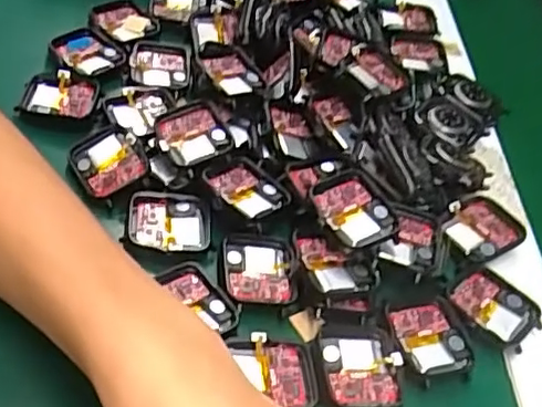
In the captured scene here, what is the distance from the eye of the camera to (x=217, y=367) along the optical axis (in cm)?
23.5

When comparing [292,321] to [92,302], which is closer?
[92,302]

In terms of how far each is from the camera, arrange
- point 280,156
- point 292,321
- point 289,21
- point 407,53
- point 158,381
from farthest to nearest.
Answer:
point 407,53 → point 289,21 → point 280,156 → point 292,321 → point 158,381

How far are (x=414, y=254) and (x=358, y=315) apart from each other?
1.92 inches

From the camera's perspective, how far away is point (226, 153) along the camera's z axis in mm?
355

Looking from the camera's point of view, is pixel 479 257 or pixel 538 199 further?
pixel 538 199

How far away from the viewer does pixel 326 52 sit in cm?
43.0

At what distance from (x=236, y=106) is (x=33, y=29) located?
30.6cm

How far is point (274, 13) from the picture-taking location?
44.3cm

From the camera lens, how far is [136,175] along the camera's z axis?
341 millimetres

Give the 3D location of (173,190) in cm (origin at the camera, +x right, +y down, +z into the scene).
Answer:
(-5.3, -0.7, 34.6)

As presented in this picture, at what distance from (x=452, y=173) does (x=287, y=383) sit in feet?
0.57

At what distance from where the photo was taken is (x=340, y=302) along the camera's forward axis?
1.047ft

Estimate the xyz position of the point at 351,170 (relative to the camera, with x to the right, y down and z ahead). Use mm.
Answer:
(40, -16, 356)

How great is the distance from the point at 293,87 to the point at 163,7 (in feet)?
0.42

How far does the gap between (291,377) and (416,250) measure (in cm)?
10.0

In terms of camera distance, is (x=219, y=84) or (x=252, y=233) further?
(x=219, y=84)

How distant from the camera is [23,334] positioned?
0.891 ft

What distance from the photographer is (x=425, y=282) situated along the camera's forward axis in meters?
0.34

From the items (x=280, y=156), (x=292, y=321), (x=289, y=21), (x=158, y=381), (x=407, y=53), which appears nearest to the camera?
(x=158, y=381)

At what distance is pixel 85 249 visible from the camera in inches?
9.72

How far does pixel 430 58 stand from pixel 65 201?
0.999ft

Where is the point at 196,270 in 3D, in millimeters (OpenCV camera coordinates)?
(-37, 33, 316)
